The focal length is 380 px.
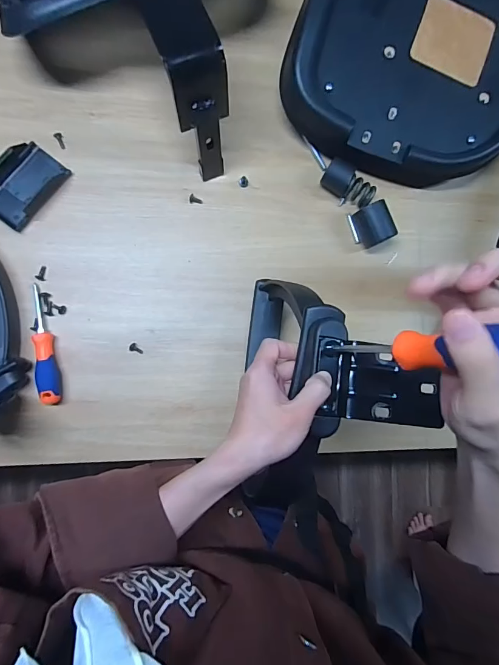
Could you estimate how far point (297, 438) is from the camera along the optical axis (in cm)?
32.0

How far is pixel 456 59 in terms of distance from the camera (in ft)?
2.081

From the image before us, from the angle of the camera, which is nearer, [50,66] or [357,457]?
[50,66]

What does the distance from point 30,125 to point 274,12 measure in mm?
482

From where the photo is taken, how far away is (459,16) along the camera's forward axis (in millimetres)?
642

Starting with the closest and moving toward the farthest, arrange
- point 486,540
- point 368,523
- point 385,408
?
point 486,540 → point 385,408 → point 368,523

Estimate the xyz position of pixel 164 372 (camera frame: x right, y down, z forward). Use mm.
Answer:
(-137, 65, 616)

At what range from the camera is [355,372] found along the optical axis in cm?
35.4

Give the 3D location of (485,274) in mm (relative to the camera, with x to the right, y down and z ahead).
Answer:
(129, -32, 207)

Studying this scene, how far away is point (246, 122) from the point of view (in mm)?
657

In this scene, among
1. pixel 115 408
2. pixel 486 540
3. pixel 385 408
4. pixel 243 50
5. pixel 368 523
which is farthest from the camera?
pixel 368 523

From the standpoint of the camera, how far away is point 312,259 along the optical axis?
66.3 centimetres

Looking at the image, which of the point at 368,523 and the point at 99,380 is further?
the point at 368,523

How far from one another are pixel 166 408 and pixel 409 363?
43.5 cm

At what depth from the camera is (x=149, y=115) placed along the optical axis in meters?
0.645

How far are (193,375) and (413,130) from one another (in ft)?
1.782

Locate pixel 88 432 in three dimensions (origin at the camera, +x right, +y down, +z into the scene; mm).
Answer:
(-252, 157, 594)

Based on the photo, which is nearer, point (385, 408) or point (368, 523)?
point (385, 408)

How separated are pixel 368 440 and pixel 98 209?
58.0 cm

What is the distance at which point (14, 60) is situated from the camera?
2.053ft

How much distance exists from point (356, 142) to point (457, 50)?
0.774 ft

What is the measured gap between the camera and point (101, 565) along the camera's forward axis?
29.4 cm

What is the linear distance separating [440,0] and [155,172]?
56.1cm
